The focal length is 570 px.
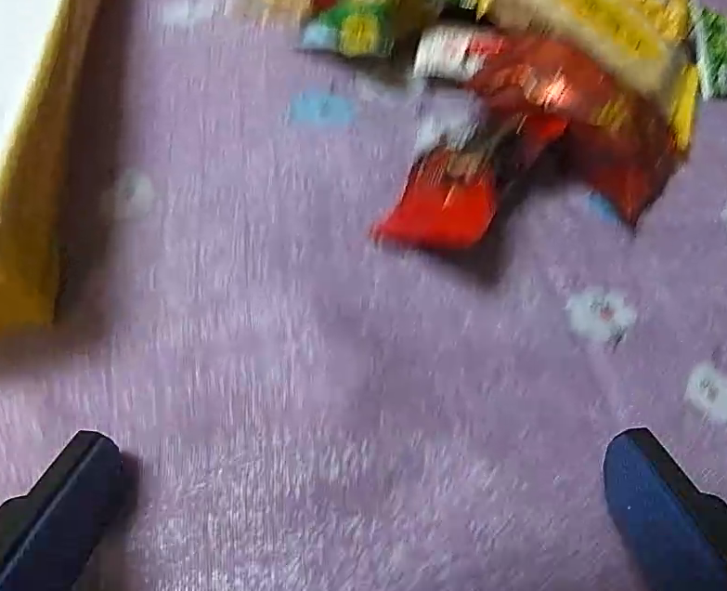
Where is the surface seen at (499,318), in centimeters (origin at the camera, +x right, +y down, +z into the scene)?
(3.3, 0.6, 13.4)

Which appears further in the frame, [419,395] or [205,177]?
[205,177]

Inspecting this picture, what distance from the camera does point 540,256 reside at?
146 millimetres

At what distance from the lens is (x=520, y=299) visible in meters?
0.14

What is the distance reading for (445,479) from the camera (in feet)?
0.36

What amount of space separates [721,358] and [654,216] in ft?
0.16

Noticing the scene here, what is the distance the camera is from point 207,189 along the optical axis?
0.505 ft

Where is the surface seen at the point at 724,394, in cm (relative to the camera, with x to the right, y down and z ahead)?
(9.2, 2.6, 12.4)

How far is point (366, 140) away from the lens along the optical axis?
6.62 inches

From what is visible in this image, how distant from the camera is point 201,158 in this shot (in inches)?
6.34

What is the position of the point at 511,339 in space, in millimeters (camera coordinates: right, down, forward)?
(35, 10, 131)

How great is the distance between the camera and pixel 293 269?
13.9cm

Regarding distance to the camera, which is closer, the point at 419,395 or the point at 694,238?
the point at 419,395

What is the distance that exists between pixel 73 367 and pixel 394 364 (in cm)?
7.4

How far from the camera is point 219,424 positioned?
0.377ft

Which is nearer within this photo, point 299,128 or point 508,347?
point 508,347

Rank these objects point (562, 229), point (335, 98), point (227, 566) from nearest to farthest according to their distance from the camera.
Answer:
point (227, 566) < point (562, 229) < point (335, 98)

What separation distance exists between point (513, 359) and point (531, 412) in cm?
1.4

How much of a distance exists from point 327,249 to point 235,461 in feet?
0.19

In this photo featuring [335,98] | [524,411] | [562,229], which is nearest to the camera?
[524,411]

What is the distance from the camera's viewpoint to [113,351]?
0.404 feet

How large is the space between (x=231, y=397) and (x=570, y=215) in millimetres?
103

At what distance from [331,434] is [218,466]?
0.078ft
